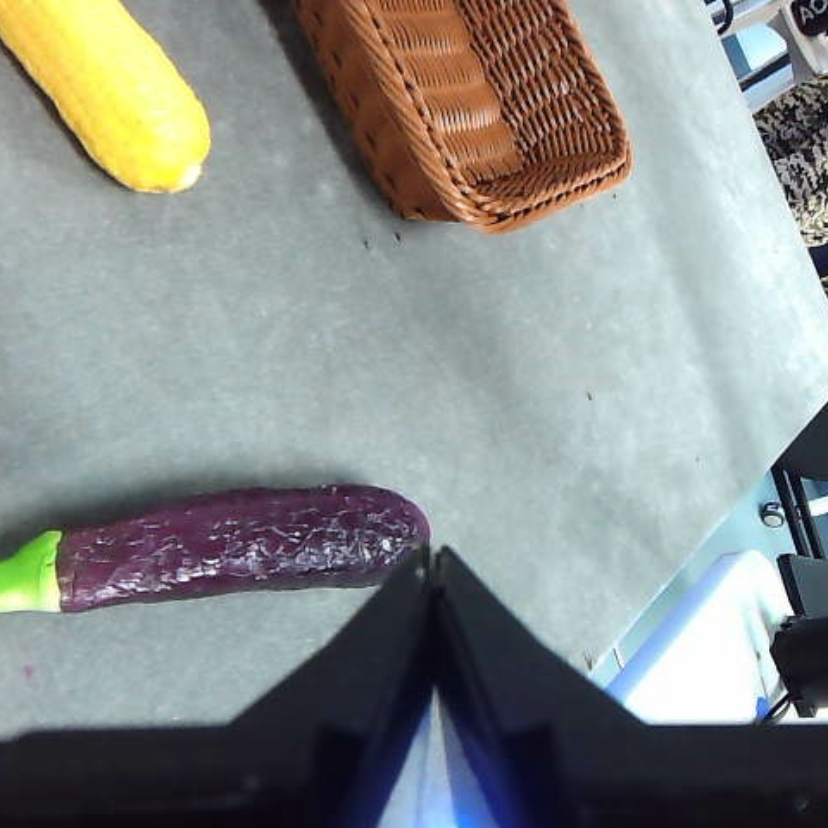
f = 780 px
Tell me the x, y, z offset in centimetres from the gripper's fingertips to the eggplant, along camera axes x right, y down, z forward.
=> (-6.4, 1.7, 12.8)
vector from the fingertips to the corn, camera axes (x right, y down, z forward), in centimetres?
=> (-11.2, -14.1, 14.3)
